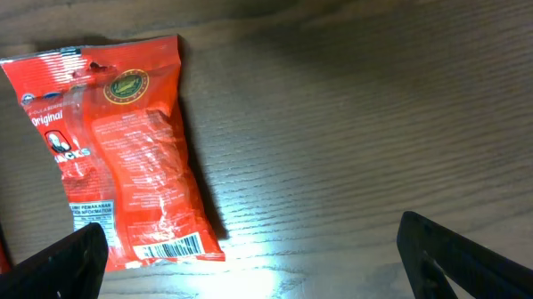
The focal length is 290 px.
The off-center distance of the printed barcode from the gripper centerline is 42 mm to the left.
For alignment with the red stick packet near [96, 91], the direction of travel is left.
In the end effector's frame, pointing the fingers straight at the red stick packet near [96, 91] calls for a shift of 95 mm to the left and 22 mm up.
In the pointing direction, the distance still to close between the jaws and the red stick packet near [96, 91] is 105 mm.
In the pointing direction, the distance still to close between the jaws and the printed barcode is 72 mm.
